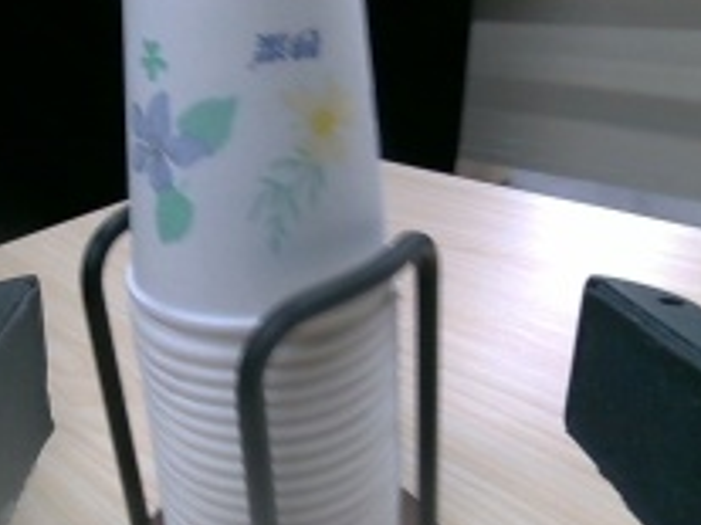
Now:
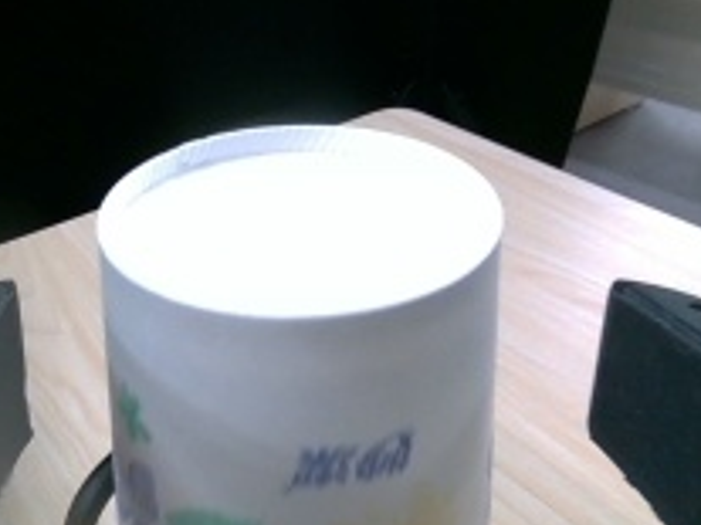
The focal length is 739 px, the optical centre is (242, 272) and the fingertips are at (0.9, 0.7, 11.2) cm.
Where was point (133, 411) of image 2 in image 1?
[153, 51]
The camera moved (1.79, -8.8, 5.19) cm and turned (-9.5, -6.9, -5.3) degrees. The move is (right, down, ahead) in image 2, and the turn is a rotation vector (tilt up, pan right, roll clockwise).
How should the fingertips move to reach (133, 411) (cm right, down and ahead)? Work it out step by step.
Same point in image 1: (153, 51)
Lens distortion: small
With the camera's turn undone = (153, 51) rotated by (9.5, 6.9, 5.3) degrees = (267, -93)
Shift in y = -93 - 411 = -504 px
Pixels from centre = -93 - 272 = -365 px
Depth = (focal length · move down - pixels from centre · move ahead) / shift = (739 · (-8.8) - (-365) · 5.19) / (-504) = (-6503.2 - (-1894.35)) / (-504) = -4608.85 / (-504) = 9.1 cm
Right of the camera = (x - centre x) · depth / focal length = (133 - 242) · 9.1 / 739 = -1.3 cm
Down from the camera = (y - centre y) · depth / focal length = (411 - 272) · 9.1 / 739 = 1.7 cm
From the fingertips = (right, down, depth) - fingertips = (-1.3, 1.7, 9.1) - (0.9, 0.7, 11.2) = (-2.2, 1.0, -2.1) cm
Is that point where the fingertips would close? maybe
